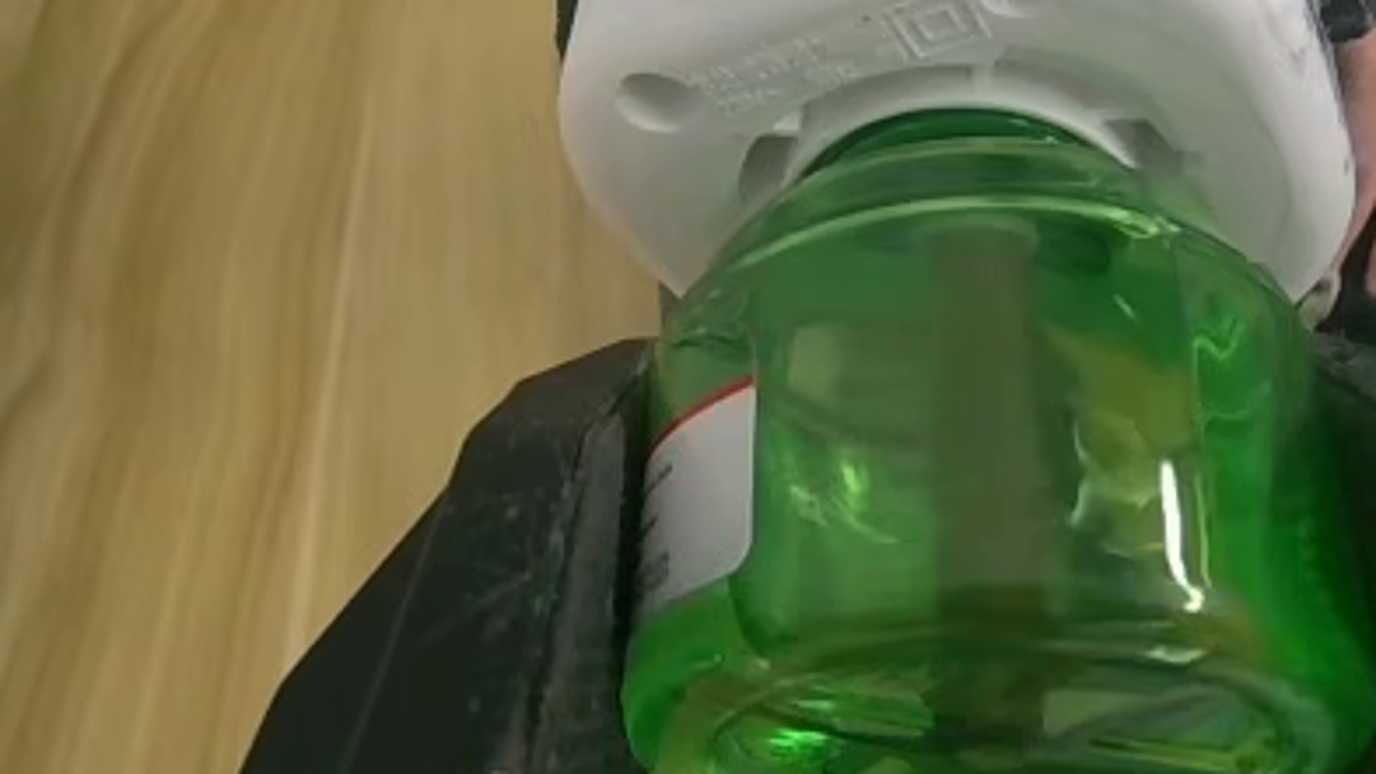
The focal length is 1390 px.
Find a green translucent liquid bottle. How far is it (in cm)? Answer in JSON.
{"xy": [999, 576], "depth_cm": 6.4}
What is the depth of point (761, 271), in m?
0.077
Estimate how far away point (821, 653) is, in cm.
6.6
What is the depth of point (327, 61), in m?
0.506
